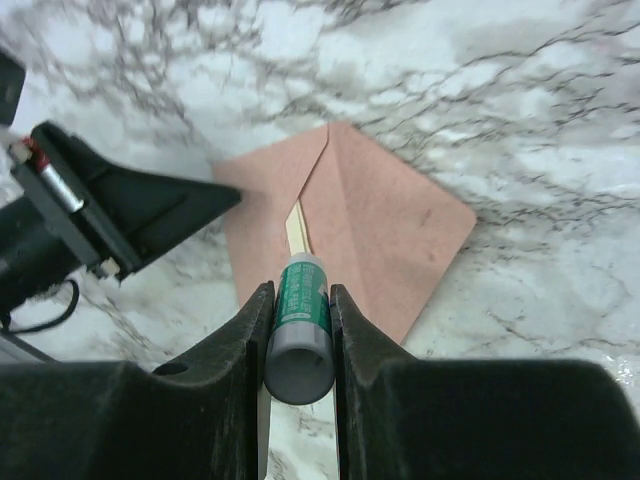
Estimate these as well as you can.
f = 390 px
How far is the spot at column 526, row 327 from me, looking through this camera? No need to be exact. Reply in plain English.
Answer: The estimated depth of the spot at column 526, row 327 from the camera is 23 centimeters.
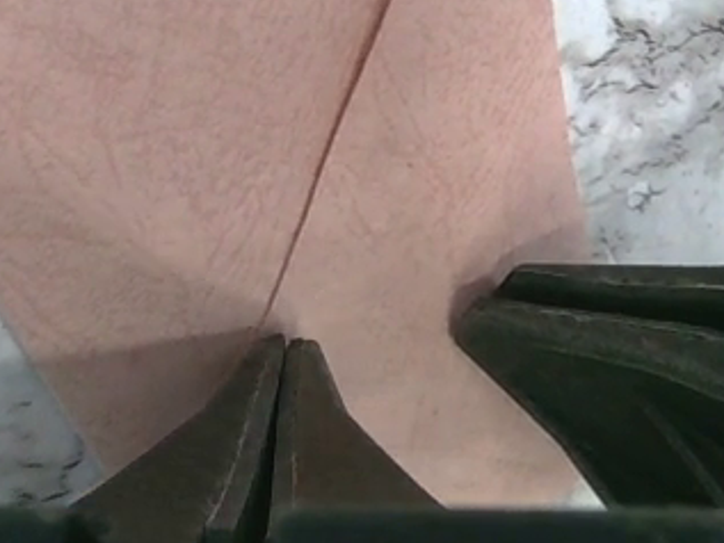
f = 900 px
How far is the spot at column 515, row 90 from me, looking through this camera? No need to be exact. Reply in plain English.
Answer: The estimated depth of the spot at column 515, row 90 from the camera is 17 centimeters.
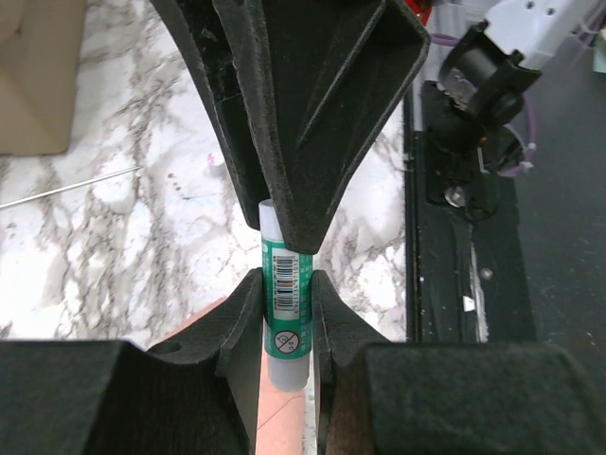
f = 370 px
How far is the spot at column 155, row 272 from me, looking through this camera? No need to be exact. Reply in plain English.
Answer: The estimated depth of the spot at column 155, row 272 from the camera is 38 centimeters.
